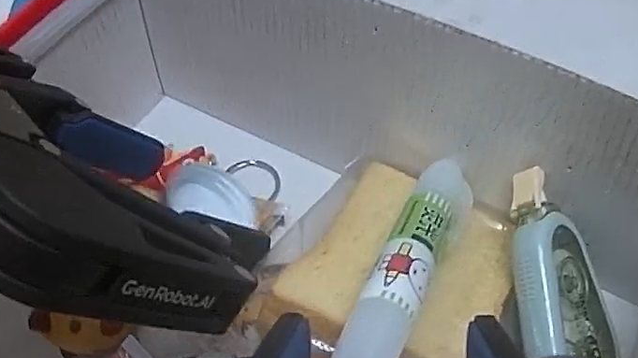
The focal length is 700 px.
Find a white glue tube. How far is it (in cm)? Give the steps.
Pixel: (370, 341)
Edges: (371, 272), (423, 296)
Size in the image = sqrt((423 - 371)^2 + (296 - 272)^2) = 57 px
True size: about 1.6 cm
Depth = focal length * true size / size in the image = 700 * 1.6 / 57 = 19.6 cm
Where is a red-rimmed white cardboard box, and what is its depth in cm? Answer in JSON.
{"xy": [241, 59], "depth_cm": 31.4}
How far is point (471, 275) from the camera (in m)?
0.253
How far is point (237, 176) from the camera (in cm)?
33.7
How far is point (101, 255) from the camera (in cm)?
13.6
